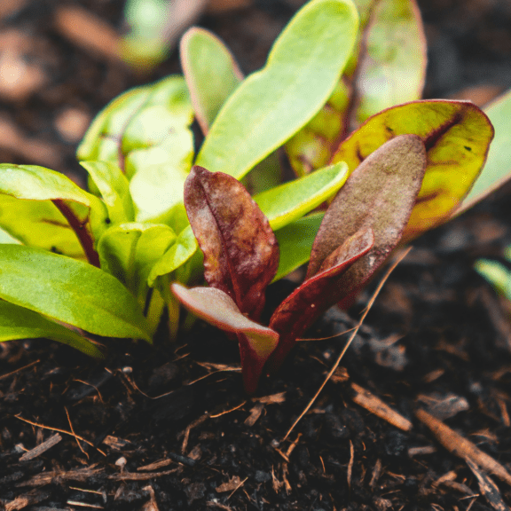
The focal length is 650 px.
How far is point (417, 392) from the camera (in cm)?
11.1
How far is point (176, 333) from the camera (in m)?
0.11
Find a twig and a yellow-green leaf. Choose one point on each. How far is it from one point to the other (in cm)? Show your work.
Twig: at (349, 339), depth ≈ 10.4 cm
Yellow-green leaf: at (443, 147), depth ≈ 9.2 cm
Gap across the image ≈ 3.0 cm
Depth gap = 10.4 - 9.2 = 1.2 cm
Distance = sqrt(gap across the image^2 + depth gap^2) = sqrt(3.0^2 + 1.2^2) = 3.2 cm
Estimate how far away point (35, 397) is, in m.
0.10
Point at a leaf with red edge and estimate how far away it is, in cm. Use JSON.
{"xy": [372, 208], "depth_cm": 8.7}
